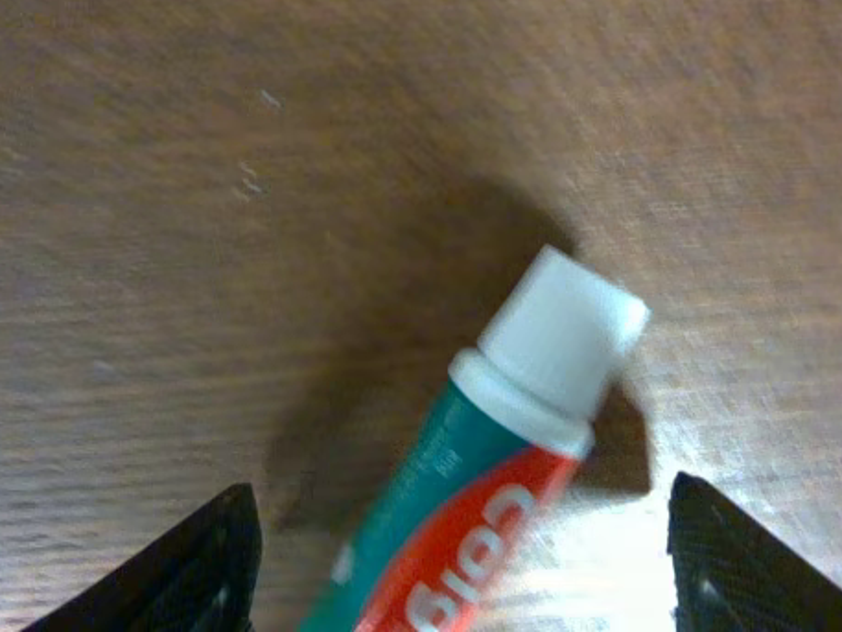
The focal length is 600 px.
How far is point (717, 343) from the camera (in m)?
0.10
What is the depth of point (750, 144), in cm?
9.6
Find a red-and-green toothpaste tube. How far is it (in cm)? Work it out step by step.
Location: (503, 446)
Edges: (420, 435), (543, 506)
Size in the image = √((543 - 420)² + (506 - 435)²) = 142 px
Actual size ≈ 2.0 cm
Depth = focal length × actual size / size in the image = 600 × 2.0 / 142 = 8.5 cm
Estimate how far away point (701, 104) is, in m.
0.09
